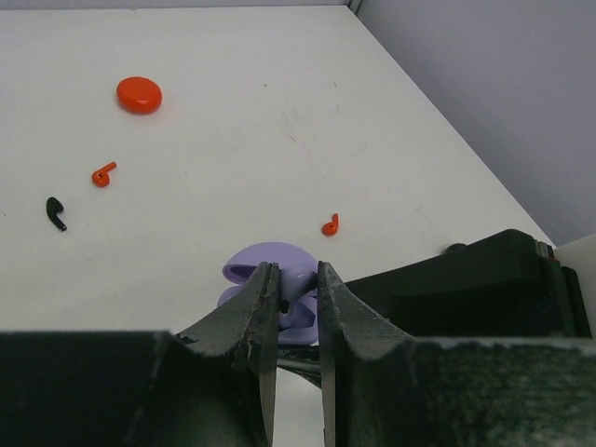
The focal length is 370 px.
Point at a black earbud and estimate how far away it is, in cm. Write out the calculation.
Location: (54, 207)
Endpoints: (53, 198), (58, 227)
Apparent span = sqrt((58 - 53)^2 + (227 - 198)^2) = 29 px
Actual span: about 2.8 cm
Distance = focal length * actual span / apparent span = 370 * 2.8 / 29 = 35.7 cm
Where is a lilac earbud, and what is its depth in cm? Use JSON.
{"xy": [296, 264], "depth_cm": 15.2}
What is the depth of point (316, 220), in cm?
42.2
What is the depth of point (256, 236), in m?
0.388
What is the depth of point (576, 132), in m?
0.502
